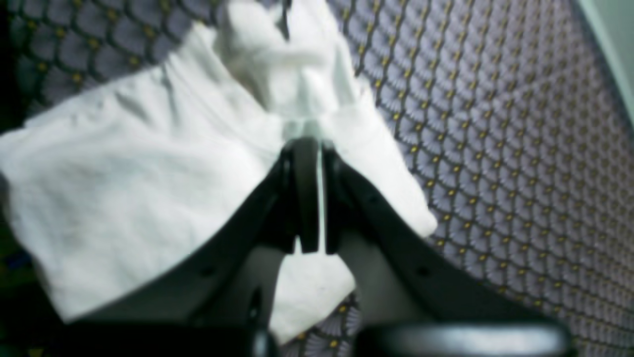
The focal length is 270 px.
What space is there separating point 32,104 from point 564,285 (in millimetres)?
517

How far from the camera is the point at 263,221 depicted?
0.075 meters

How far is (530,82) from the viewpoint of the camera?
1.095ft

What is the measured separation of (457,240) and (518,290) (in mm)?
93

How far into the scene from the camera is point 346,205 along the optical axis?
8.5 cm

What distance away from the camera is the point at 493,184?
29.3cm

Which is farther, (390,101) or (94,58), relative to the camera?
(390,101)

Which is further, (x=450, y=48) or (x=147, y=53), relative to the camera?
(x=450, y=48)

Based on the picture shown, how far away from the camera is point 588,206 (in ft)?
1.111

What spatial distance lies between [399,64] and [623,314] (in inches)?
16.48

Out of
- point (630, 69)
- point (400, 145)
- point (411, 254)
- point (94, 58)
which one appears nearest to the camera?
point (411, 254)

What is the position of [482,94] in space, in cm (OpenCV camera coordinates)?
(18.7, -9.4, 30.4)

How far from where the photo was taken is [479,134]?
11.63 inches

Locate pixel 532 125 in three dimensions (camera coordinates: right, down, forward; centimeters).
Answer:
(25.9, -6.4, 32.4)

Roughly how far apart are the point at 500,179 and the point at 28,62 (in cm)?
42.1

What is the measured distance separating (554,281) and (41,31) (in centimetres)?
51.9

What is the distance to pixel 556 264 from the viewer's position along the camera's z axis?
30.6cm

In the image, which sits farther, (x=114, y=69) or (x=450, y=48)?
(x=450, y=48)

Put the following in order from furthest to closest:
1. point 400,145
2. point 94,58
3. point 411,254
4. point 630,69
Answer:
point 630,69
point 400,145
point 94,58
point 411,254

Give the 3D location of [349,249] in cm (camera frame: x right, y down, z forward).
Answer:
(1.1, 2.3, 9.0)

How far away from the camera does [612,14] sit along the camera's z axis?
41.7cm

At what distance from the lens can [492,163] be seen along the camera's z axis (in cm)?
29.6

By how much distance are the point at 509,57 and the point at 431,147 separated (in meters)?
0.176
